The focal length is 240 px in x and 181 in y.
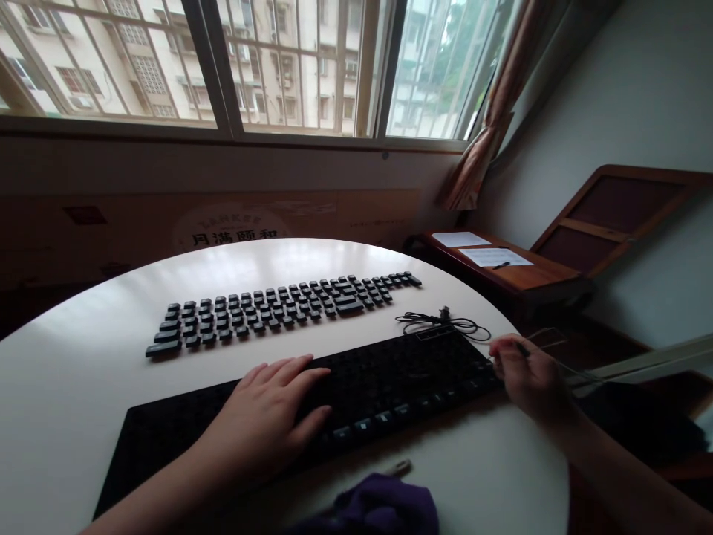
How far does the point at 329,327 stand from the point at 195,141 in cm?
124.7

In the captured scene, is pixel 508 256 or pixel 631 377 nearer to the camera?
pixel 631 377

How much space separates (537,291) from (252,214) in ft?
4.740

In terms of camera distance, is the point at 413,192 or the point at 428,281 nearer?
the point at 428,281

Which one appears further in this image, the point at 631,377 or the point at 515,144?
the point at 515,144

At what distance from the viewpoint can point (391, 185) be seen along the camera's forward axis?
1.507 metres

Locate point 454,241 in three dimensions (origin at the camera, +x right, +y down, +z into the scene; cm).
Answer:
(56.8, -20.0, 140.2)

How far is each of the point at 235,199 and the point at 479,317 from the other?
1277 millimetres

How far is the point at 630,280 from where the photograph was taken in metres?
1.161

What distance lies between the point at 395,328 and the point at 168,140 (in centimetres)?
140.3

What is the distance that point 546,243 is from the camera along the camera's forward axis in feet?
4.408

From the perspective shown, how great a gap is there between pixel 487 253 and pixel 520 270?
0.210 metres

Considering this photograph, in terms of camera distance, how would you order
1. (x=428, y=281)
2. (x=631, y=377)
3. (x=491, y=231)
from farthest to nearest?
(x=491, y=231) > (x=631, y=377) > (x=428, y=281)

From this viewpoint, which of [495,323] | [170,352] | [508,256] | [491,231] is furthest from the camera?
[491,231]

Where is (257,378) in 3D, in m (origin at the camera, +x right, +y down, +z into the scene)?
(-0.113, 0.168, 0.266)

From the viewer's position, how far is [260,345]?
0.348 meters

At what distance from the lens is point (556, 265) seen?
3.969 ft

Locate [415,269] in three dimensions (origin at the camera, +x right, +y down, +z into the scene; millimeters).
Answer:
(145, 7, 593)

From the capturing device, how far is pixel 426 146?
143.7 cm

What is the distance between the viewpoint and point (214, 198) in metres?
1.154

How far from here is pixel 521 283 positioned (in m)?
1.045

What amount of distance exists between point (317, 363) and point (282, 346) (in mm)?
69

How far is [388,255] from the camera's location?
65.9cm
